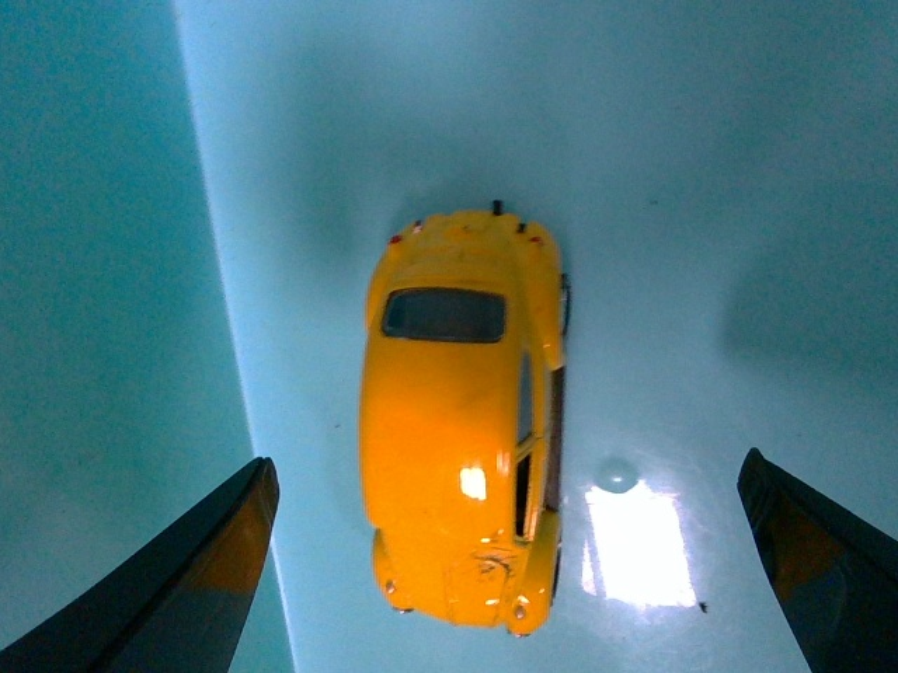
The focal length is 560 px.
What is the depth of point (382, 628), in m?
0.176
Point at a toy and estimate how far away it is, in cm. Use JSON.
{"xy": [462, 412], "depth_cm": 10.3}
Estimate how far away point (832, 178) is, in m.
0.116
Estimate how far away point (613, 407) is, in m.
0.138
